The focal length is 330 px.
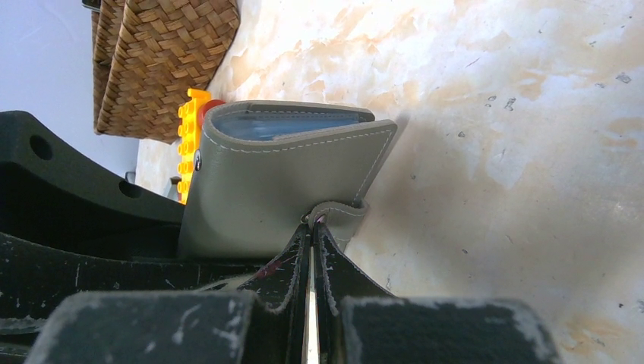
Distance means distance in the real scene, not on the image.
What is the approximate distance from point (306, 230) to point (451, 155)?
0.208 ft

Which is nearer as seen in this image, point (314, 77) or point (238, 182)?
point (238, 182)

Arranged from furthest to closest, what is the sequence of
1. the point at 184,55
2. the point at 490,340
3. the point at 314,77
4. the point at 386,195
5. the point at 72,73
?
the point at 72,73
the point at 184,55
the point at 314,77
the point at 386,195
the point at 490,340

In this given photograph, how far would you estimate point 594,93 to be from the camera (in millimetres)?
93

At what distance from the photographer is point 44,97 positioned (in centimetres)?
48.7

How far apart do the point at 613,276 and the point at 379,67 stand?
11.6 centimetres

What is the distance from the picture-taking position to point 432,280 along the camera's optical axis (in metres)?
0.131

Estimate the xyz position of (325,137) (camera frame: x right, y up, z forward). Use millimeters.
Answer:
(1, 17, 120)

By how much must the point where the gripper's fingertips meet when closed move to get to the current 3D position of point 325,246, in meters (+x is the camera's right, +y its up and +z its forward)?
(0.005, 0.000, -0.039)

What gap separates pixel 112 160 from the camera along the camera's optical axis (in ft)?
1.914

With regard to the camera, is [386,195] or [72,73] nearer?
[386,195]

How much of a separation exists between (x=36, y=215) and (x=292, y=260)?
82mm

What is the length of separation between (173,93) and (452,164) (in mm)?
273

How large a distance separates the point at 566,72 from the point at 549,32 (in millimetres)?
14

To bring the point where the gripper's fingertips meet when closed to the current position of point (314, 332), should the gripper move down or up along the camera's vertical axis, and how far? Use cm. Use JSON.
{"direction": "down", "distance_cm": 1.8}

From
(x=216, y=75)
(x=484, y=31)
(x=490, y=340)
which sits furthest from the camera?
(x=216, y=75)

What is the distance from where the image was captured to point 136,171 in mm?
554

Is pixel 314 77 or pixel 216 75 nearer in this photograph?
pixel 314 77

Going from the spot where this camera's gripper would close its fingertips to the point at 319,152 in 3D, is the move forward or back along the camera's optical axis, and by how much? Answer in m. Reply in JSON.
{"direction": "back", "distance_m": 0.026}

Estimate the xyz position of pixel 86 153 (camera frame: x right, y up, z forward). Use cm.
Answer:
(-40.2, 5.3, 55.4)

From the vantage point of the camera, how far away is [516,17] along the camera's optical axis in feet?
0.357

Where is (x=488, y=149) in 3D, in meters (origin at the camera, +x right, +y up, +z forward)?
(0.059, 0.012, 0.115)

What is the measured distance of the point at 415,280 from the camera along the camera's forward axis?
0.137 metres

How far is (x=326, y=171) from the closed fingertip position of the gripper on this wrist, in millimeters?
32

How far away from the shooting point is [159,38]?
25.0 centimetres

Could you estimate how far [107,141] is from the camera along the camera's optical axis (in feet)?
1.853

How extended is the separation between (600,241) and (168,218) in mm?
145
